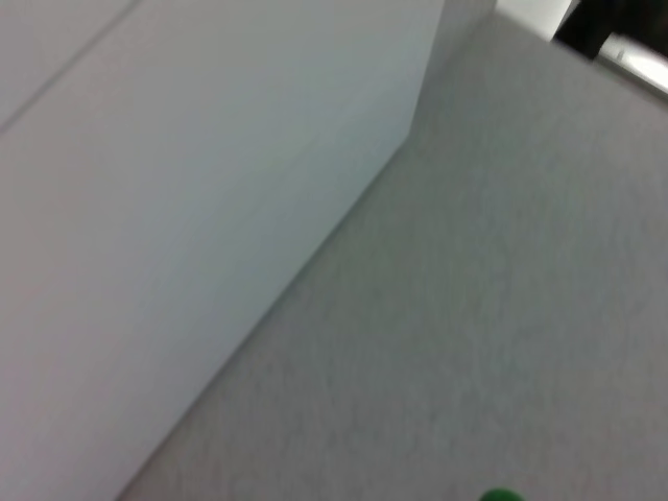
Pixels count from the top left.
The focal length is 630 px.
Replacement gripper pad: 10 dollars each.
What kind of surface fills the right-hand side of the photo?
A plain, flat grey surface.
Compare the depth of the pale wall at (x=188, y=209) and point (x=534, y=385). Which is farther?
Of the two, the pale wall at (x=188, y=209) and point (x=534, y=385), the farther is point (x=534, y=385).
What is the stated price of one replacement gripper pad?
10 dollars.
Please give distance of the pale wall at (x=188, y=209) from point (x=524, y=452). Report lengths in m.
The distance of the pale wall at (x=188, y=209) from point (x=524, y=452) is about 0.550 m.
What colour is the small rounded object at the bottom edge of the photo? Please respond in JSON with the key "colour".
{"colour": "green"}
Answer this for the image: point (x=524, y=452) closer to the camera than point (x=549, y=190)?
Yes.
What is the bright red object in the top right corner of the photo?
The object there is black, not red.
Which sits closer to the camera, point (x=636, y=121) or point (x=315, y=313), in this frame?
Of point (x=636, y=121) and point (x=315, y=313), nearest the camera position is point (x=315, y=313).
